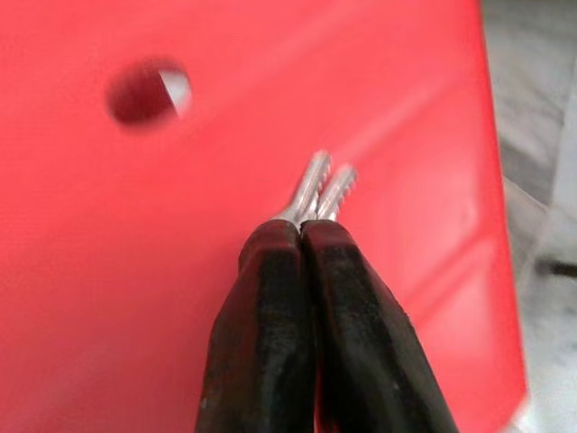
how far away is the surface at x=351, y=171 from the camera in this shot
a. 0.068 metres b. 0.126 metres c. 0.233 metres
-> b.
how far away is the surface at x=316, y=188 from the camera in this shot
a. 0.076 metres b. 0.118 metres
-> b.
how far away is the surface at x=357, y=96 from the camera in this shot
a. 0.447 metres b. 0.241 metres c. 0.129 metres d. 0.070 metres
-> c.
how far away is the surface at x=520, y=222 from the camera in this shot
a. 0.587 metres b. 0.338 metres c. 0.112 metres d. 0.195 metres
-> a.
